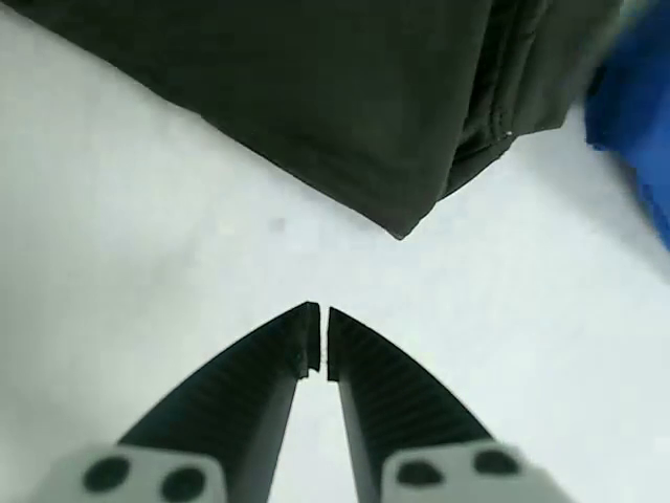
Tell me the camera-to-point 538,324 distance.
19.9 cm
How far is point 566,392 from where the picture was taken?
21.0 cm
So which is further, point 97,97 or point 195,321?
point 195,321
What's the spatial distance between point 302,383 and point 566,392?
11.7 cm
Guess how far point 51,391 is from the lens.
19.8 cm
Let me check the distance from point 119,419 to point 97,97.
13.2 cm
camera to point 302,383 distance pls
20.2 cm
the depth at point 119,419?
20.4 cm
